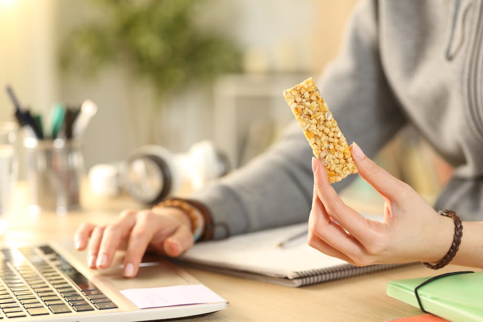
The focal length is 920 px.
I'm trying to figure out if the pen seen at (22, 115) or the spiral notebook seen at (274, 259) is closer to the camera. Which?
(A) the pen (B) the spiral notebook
B
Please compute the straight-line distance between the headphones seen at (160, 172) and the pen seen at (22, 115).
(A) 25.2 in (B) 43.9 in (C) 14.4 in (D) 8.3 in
D
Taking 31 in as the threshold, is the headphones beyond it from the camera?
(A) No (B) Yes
B
